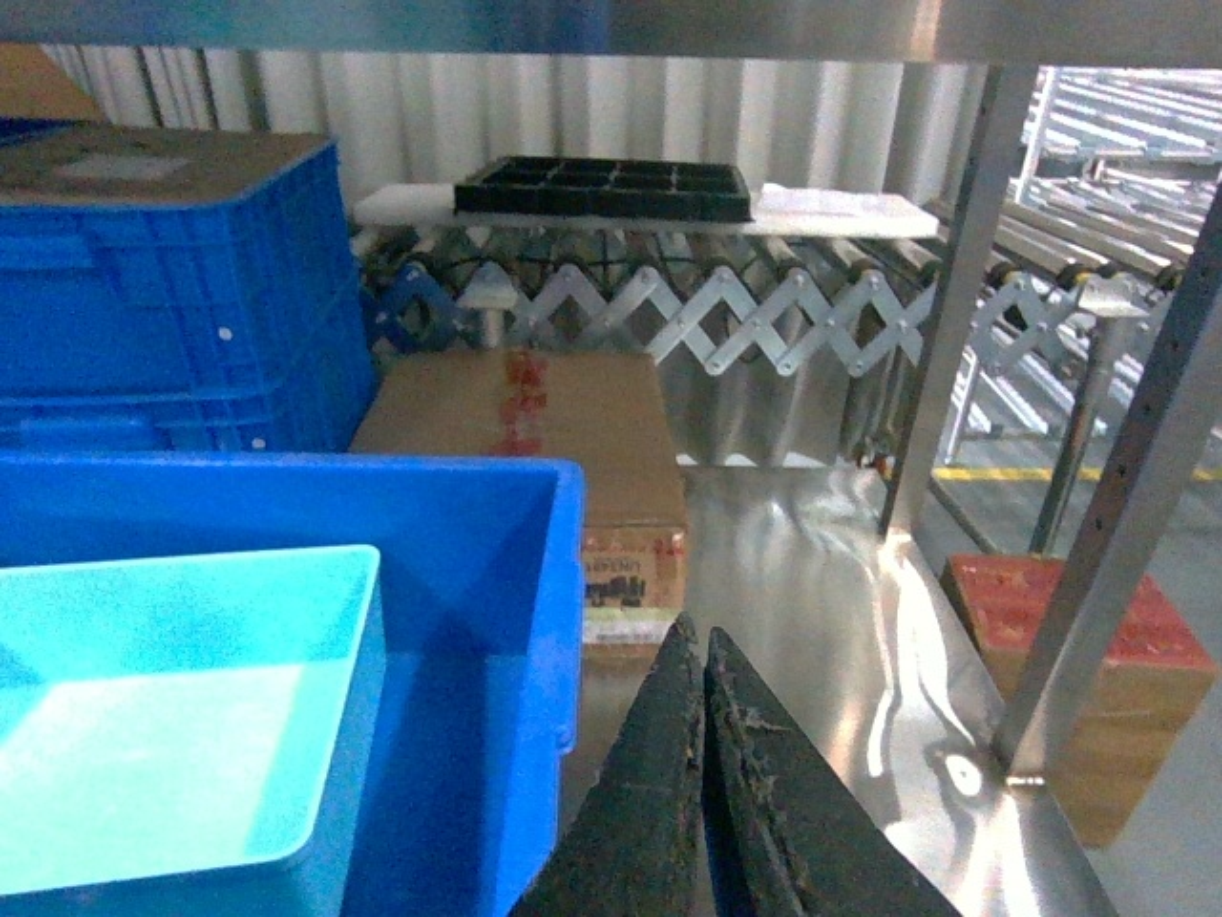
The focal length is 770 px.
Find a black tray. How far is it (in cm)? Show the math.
Position in the image: (676, 195)
Endpoints: (465, 182), (747, 194)
Apparent span = √((747 − 465)² + (194 − 182)²) = 282 px
Real span ≈ 47.2 cm
Distance = focal length × real span / apparent span = 770 × 47.2 / 282 = 128.9 cm
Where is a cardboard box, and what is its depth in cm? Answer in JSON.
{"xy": [1152, 682], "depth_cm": 98.0}
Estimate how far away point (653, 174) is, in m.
1.411
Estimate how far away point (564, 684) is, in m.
0.362
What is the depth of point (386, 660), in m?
0.593
